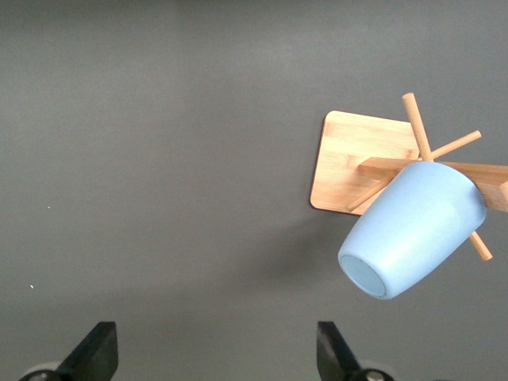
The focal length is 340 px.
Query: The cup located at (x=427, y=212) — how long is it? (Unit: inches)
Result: 4.8 in
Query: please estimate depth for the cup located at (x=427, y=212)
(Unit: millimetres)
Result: 260 mm
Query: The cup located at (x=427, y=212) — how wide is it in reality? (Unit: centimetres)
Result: 7.0 cm
